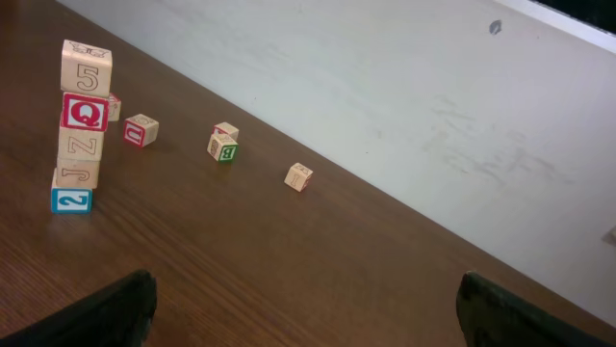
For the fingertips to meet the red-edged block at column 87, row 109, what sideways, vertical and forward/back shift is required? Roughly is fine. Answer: 17 centimeters to the left, then 1 centimeter up, then 17 centimeters forward
